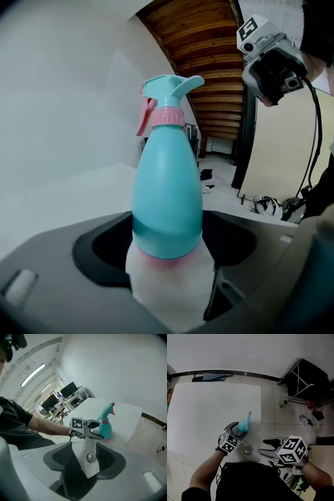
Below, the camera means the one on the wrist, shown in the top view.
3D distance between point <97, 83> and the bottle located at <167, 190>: 47.1 inches
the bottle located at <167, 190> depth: 2.5 inches
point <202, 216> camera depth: 3.0 inches
